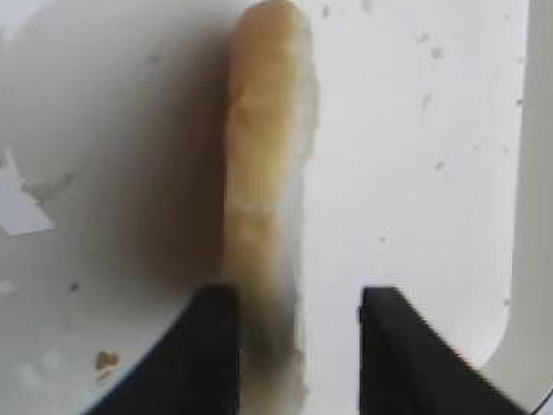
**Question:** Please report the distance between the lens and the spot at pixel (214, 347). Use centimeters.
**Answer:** 9.7 cm from the camera.

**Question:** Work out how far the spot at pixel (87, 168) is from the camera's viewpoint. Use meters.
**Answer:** Close to 0.171 m.

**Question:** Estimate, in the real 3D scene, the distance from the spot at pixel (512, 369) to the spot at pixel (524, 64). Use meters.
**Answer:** Roughly 0.122 m.

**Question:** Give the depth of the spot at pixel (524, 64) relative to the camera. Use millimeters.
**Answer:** I'd estimate 252 mm.

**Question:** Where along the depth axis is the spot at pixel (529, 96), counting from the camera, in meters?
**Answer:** Roughly 0.257 m from the viewpoint.

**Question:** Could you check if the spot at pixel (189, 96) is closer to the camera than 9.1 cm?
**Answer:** Nope

